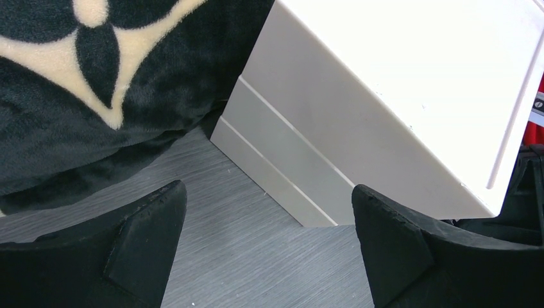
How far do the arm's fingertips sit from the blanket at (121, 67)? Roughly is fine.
13 cm.
